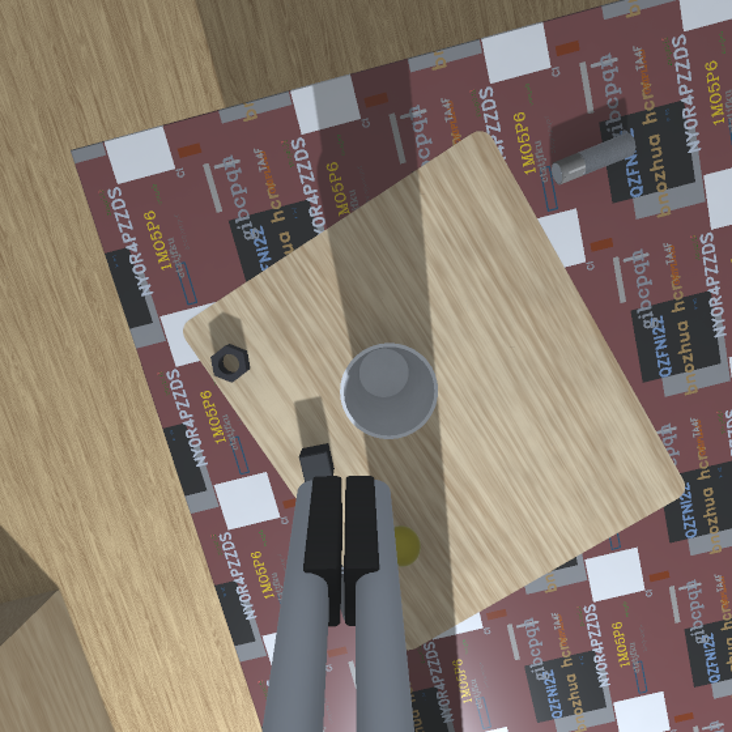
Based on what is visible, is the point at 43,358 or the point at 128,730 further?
the point at 128,730

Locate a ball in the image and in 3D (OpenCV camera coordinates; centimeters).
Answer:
[407,545], at (4.1, 17.8, 46.5)

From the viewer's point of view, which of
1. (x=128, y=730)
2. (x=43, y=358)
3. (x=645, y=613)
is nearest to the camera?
(x=645, y=613)

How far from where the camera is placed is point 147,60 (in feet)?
3.527

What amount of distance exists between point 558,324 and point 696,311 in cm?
13.7

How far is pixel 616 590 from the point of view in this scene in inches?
20.28

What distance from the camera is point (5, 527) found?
1.242 meters

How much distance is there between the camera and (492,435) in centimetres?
48.7

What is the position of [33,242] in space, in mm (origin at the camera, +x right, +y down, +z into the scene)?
(-801, -297, 1134)

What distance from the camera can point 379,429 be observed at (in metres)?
0.397

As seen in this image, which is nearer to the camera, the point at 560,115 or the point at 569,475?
the point at 560,115

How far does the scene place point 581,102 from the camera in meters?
0.440

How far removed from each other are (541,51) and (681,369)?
0.336 metres

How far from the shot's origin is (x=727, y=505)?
50.1cm

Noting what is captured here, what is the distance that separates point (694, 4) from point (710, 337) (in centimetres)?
30.7

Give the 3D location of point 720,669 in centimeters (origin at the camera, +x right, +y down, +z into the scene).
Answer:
(40.0, 34.2, 53.1)

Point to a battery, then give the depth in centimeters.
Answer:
(594,158), 42.7 centimeters

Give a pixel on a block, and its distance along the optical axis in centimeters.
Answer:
(316, 462), 46.1 centimeters

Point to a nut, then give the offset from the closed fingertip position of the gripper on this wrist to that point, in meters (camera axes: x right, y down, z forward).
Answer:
[222,370], offset (-0.135, -0.029, 0.349)

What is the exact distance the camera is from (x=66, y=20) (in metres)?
1.061

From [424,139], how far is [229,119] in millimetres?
183

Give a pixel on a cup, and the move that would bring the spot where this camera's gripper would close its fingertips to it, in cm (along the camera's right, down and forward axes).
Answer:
(388, 391), offset (2.8, -0.8, 36.1)
